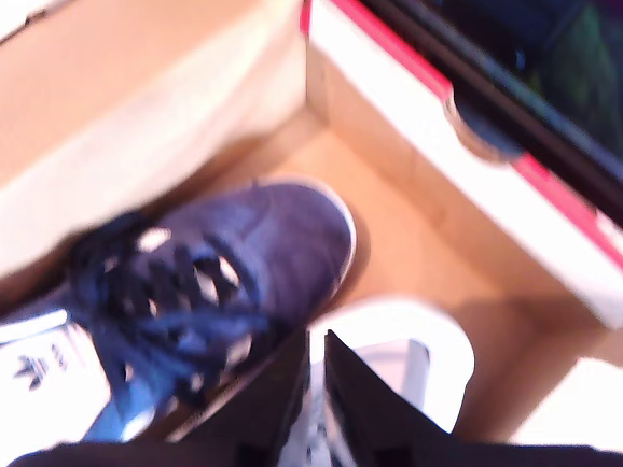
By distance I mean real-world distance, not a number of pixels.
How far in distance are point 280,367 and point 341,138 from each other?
0.768 ft

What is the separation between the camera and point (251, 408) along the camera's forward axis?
0.290ft

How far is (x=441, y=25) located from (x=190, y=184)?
0.18m

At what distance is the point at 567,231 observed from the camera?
197 millimetres

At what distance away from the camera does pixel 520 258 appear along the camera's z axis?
239mm

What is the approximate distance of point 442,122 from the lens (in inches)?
8.47

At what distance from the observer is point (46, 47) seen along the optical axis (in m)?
0.27

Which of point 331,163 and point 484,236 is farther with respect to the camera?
point 331,163

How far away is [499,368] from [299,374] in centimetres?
21.1

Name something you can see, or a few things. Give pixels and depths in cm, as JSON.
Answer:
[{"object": "open red shoebox", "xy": [388, 56], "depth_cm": 21.6}, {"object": "blue shoe", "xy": [206, 272], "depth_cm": 24.7}]

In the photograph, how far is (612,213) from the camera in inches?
7.57

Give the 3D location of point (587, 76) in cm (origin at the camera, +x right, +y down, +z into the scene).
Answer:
(9.4, -5.3, 16.9)

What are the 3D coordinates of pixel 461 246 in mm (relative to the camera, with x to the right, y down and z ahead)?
(87, 8, 286)

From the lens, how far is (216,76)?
0.25 m

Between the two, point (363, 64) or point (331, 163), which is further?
point (331, 163)

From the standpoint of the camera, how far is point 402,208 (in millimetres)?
308

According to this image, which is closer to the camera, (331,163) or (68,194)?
(68,194)
